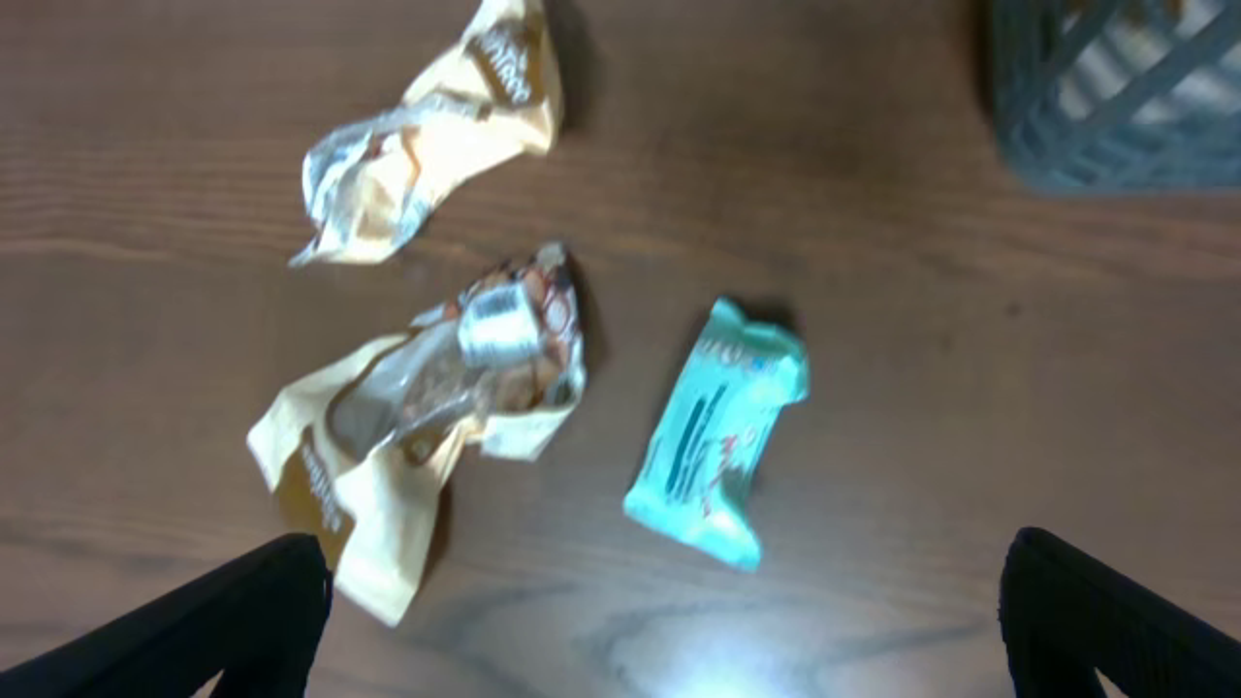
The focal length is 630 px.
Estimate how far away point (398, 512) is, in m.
0.324
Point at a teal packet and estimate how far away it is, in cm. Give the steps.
Pixel: (743, 379)
Endpoints: (685, 544), (781, 330)
Size in pixels = √((781 - 685)² + (544 - 330)²) = 235 px
Physical size ≈ 11.7 cm
Depth = focal length · physical size / size in pixels = 630 · 11.7 / 235 = 31.4 cm
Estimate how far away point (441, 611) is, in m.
0.361
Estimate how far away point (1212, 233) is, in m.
0.321
